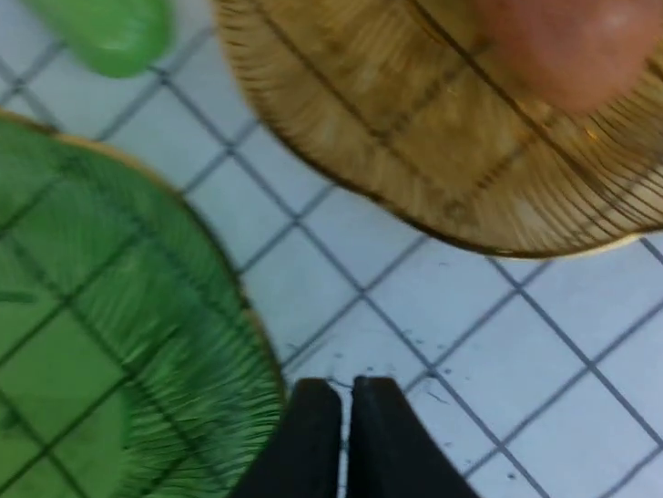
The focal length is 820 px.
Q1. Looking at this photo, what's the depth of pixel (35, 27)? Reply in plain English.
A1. 345 millimetres or so.

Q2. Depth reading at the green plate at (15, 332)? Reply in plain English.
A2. It's 343 millimetres away.

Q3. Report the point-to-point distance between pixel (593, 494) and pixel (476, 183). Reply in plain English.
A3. roughly 129 millimetres

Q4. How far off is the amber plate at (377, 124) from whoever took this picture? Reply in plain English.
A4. Roughly 322 millimetres from the viewpoint.

